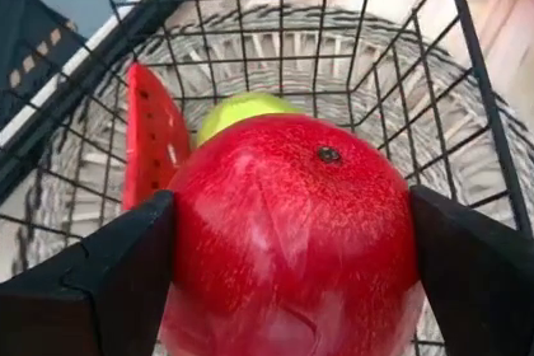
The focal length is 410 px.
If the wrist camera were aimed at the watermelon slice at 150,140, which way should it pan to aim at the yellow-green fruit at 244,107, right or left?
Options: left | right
right
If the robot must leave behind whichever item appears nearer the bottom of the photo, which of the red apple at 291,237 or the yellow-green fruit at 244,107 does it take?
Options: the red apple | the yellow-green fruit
the yellow-green fruit
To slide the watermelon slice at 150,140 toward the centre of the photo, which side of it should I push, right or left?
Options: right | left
left
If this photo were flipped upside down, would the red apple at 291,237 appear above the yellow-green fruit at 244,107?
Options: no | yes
yes
